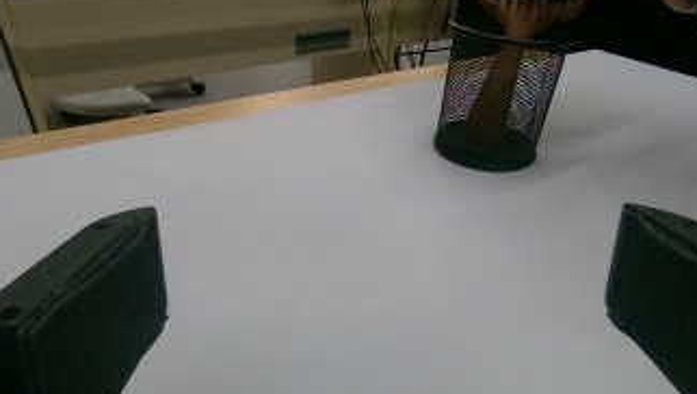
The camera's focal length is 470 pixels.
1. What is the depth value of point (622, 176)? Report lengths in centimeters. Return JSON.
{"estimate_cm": 36.2}
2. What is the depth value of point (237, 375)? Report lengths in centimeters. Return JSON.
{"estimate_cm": 20.0}
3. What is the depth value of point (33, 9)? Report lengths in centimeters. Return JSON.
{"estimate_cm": 112.0}
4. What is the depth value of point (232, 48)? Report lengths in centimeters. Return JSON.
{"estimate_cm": 143.9}
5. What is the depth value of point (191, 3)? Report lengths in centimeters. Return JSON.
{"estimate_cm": 130.4}
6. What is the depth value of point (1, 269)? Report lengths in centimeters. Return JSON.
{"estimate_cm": 24.9}
